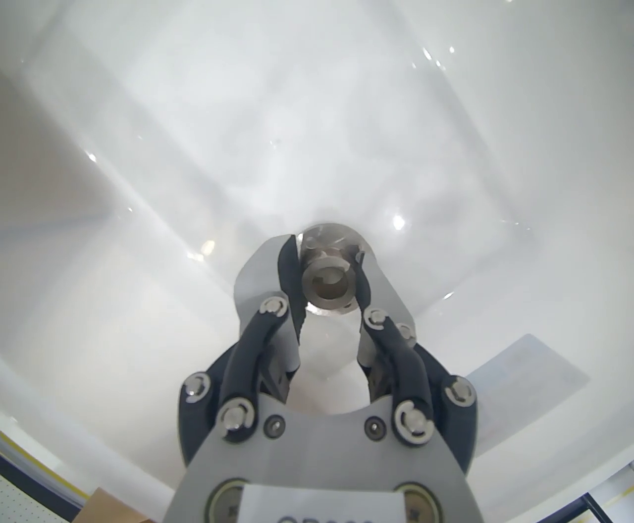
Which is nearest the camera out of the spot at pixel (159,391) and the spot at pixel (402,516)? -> spot at pixel (402,516)
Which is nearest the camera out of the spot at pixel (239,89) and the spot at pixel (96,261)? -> spot at pixel (239,89)
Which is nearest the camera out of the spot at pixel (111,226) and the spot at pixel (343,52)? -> spot at pixel (343,52)
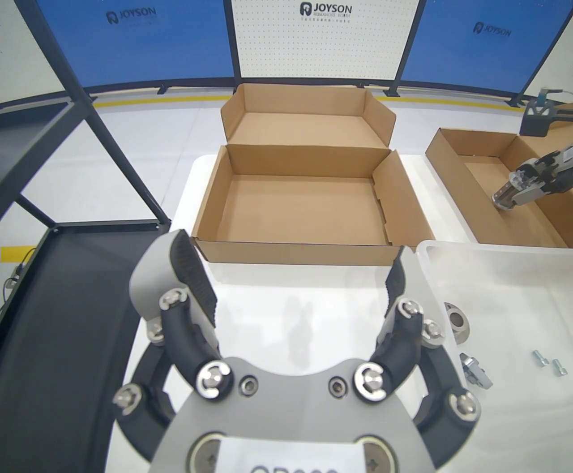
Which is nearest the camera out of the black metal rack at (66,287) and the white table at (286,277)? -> white table
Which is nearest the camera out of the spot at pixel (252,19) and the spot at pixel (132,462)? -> spot at pixel (132,462)
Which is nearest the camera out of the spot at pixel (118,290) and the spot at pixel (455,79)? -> spot at pixel (118,290)
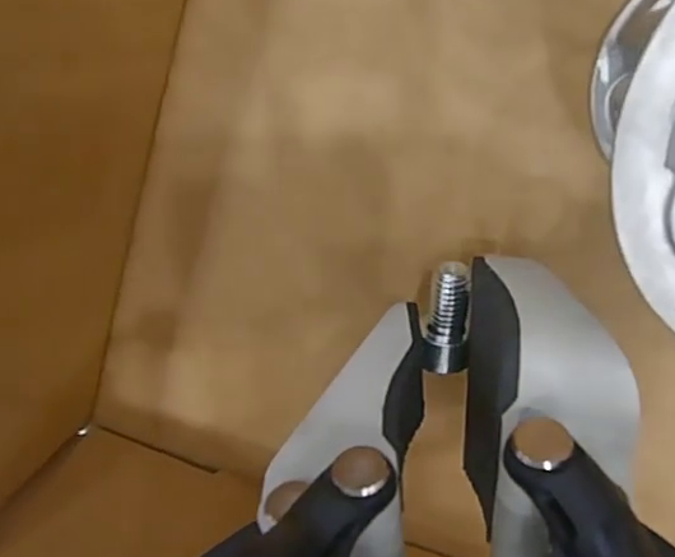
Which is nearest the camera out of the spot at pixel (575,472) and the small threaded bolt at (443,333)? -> spot at pixel (575,472)
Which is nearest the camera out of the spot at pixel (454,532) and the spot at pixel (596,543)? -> spot at pixel (596,543)
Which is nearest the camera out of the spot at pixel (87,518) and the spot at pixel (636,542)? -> spot at pixel (636,542)
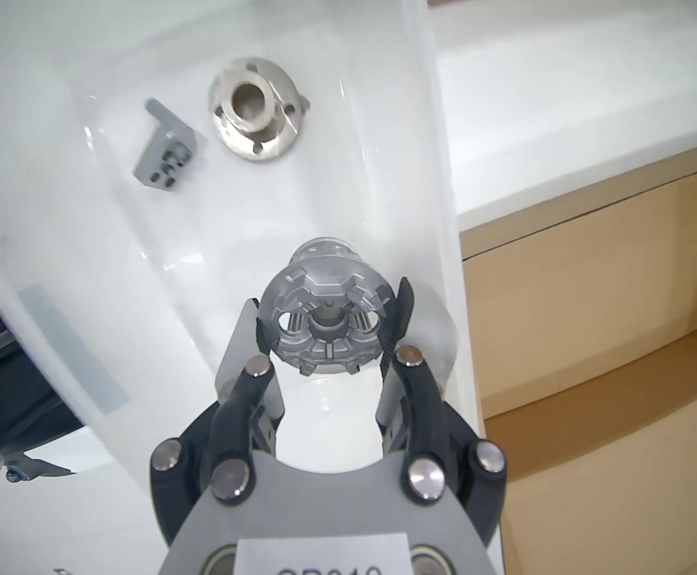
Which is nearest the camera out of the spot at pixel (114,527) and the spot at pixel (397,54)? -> spot at pixel (397,54)
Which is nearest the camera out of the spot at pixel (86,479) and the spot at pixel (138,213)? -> spot at pixel (138,213)
